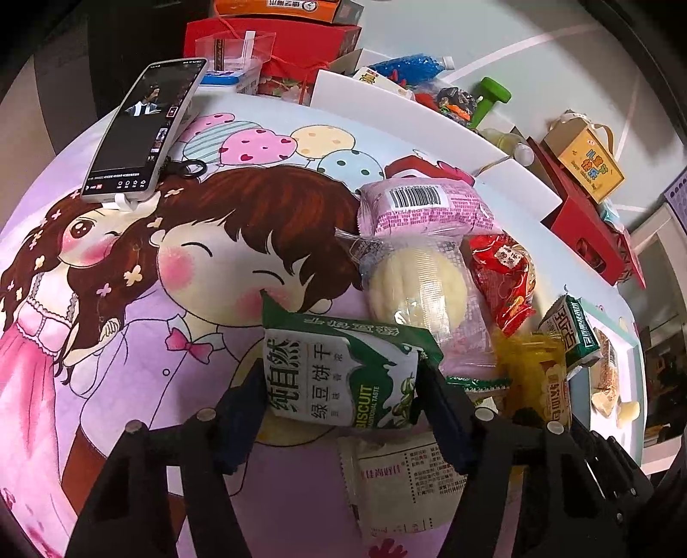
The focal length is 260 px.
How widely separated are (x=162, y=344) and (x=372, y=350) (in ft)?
0.342

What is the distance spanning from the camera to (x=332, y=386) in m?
0.095

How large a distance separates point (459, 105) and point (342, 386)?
1.834 ft

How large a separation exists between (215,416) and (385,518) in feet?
0.298

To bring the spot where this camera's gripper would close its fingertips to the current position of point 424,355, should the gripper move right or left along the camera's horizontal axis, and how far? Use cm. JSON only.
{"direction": "right", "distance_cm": 3.3}

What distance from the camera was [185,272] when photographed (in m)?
0.128

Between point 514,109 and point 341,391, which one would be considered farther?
point 514,109

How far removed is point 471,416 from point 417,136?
0.331 m

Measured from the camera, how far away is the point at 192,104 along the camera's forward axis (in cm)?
20.7

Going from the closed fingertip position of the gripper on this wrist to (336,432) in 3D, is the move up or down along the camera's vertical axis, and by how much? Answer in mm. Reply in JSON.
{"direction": "down", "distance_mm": 33}

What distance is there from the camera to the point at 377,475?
0.101 meters

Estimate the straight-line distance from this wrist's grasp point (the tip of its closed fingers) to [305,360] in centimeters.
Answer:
4.0

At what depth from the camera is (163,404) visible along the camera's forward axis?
100 millimetres

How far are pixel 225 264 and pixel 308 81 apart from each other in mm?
400

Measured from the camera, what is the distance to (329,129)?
0.747ft

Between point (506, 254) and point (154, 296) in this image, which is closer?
point (154, 296)

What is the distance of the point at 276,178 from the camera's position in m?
0.180

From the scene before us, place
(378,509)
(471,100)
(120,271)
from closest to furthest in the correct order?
(378,509)
(120,271)
(471,100)

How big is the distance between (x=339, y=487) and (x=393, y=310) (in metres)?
0.096

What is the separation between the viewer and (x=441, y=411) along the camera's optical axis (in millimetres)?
82

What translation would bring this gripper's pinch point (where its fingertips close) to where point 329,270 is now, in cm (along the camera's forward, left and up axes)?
(2.7, 0.7, 4.9)

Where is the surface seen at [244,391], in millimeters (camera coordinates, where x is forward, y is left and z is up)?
(87, 36, -35)

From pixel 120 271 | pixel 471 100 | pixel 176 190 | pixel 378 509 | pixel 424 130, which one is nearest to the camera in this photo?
pixel 378 509

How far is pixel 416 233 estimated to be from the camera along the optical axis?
14.9cm

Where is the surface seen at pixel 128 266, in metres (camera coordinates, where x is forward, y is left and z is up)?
(0.117, 0.126, 0.017)

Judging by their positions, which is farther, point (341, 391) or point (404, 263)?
point (404, 263)

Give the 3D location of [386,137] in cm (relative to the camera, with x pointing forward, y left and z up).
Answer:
(25.2, -4.9, 17.4)
